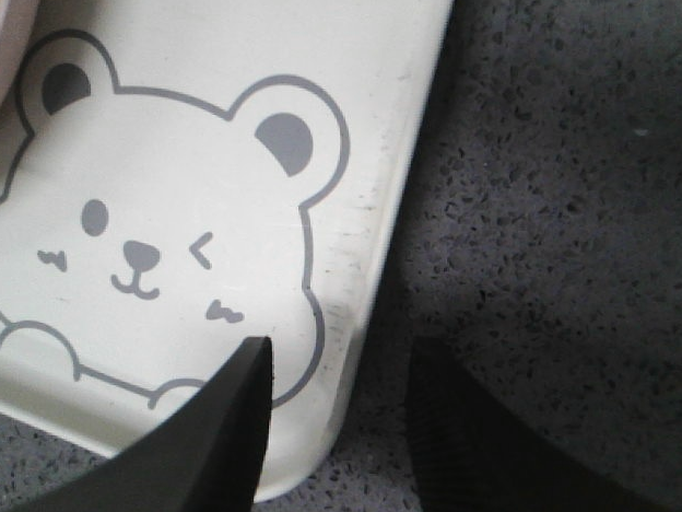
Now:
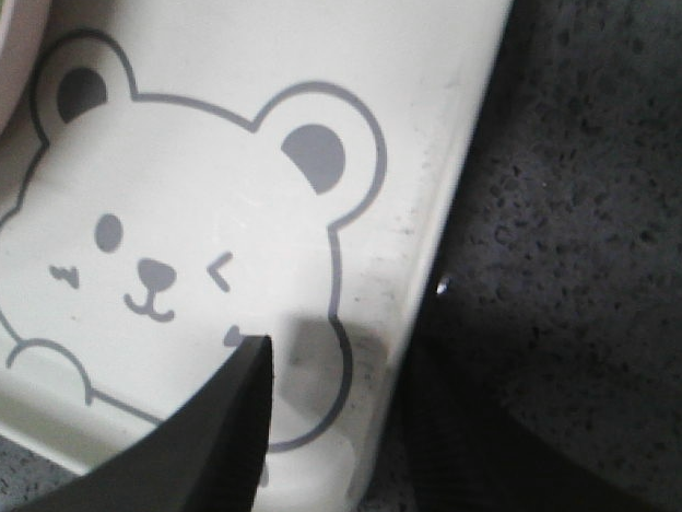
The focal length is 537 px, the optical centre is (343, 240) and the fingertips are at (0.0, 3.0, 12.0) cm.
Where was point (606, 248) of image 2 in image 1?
[538, 219]
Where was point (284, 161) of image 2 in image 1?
[258, 147]
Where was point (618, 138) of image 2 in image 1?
[545, 122]
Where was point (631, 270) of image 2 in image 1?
[560, 237]
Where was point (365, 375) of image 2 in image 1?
[336, 339]
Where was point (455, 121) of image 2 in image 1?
[407, 109]
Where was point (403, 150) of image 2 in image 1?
[364, 135]
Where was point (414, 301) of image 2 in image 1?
[377, 271]
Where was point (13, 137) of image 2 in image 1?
[0, 128]
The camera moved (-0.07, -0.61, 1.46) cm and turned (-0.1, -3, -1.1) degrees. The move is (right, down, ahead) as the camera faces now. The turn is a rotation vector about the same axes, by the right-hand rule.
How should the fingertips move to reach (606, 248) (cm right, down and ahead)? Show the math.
Match in image 1: (538, 219)
Lens distortion: small
Without the rotation = (538, 219) rotated by (0.1, 3, 1.1) degrees = (571, 222)
Disparity in x = 571 - 606 = -35 px
Pixels from centre = 571 - 343 = 228 px
Depth = (focal length * move right - pixels from centre * move ahead) / disparity = (537 * (-0.07) - 228 * 1.46) / (-35) = (-37.59 - 332.88) / (-35) = -370.47 / (-35) = 10.6 cm
Right of the camera = (x - centre x) * depth / focal length = (606 - 343) * 10.6 / 537 = 5.2 cm
Down from the camera = (y - centre y) * depth / focal length = (248 - 240) * 10.6 / 537 = 0.2 cm
From the fingertips = (right, down, depth) - fingertips = (5.2, 0.2, 10.6) - (0.0, 3.0, 12.0) = (5.2, -2.8, -1.4) cm
Would closing now pinch that exact spot? no
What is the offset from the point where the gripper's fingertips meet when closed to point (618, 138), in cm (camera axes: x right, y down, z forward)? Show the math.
Match in image 1: (545, 122)
Lens distortion: small
Without the rotation = (545, 122) rotated by (0.1, 3, 1.1) degrees = (580, 123)
Disparity in x = 580 - 618 = -38 px
Pixels from centre = 580 - 343 = 237 px
Depth = (focal length * move right - pixels from centre * move ahead) / disparity = (537 * (-0.07) - 237 * 1.46) / (-38) = (-37.59 - 346.02) / (-38) = -383.61 / (-38) = 10.1 cm
Right of the camera = (x - centre x) * depth / focal length = (618 - 343) * 10.1 / 537 = 5.2 cm
Down from the camera = (y - centre y) * depth / focal length = (138 - 240) * 10.1 / 537 = -1.9 cm
From the fingertips = (right, down, depth) - fingertips = (5.2, -1.9, 10.1) - (0.0, 3.0, 12.0) = (5.2, -4.9, -1.9) cm
Would closing now pinch that exact spot? no
